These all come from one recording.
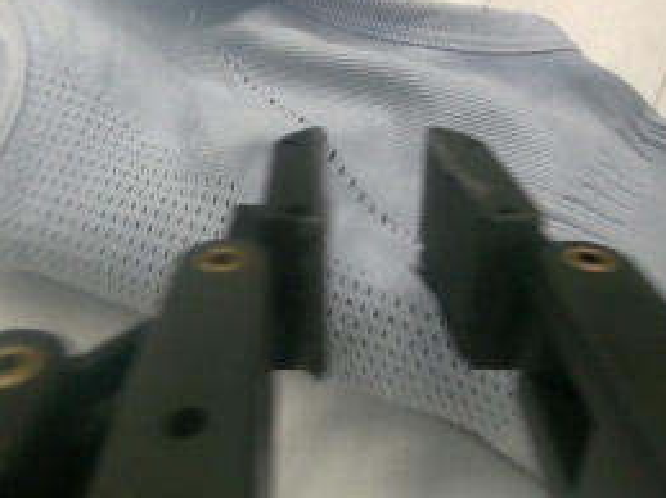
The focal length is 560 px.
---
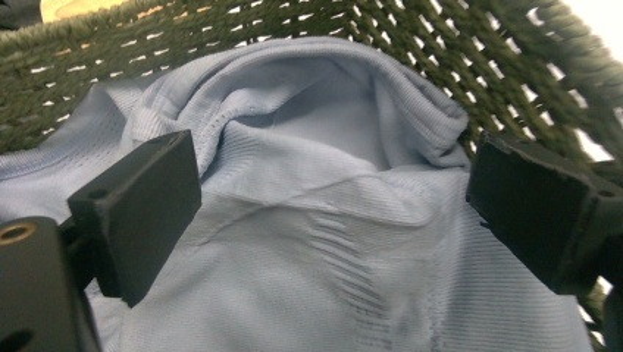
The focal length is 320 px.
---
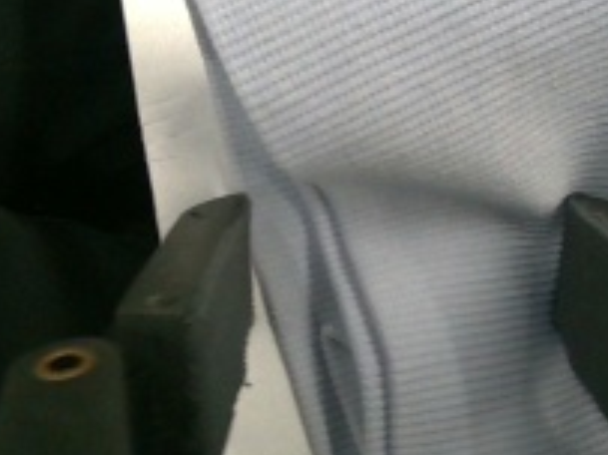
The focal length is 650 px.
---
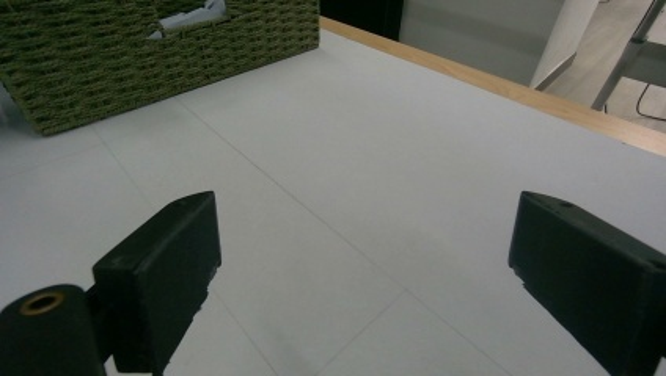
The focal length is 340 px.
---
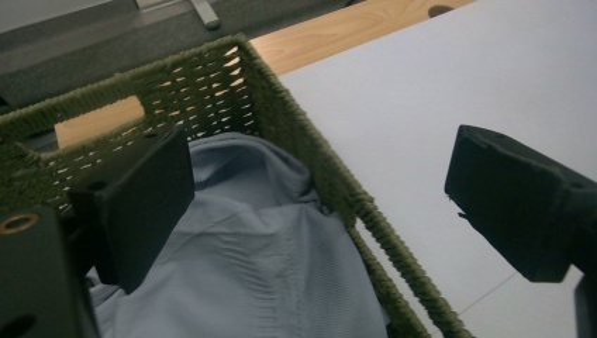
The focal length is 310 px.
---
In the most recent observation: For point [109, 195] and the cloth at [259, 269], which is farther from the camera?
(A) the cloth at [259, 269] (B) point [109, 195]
(A) the cloth at [259, 269]
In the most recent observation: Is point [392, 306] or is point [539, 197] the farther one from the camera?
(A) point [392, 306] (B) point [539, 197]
(A) point [392, 306]
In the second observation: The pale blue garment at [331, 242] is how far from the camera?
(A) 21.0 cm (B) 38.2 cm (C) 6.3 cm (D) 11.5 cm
(D) 11.5 cm
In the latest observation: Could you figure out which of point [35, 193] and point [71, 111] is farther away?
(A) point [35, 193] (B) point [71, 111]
(A) point [35, 193]
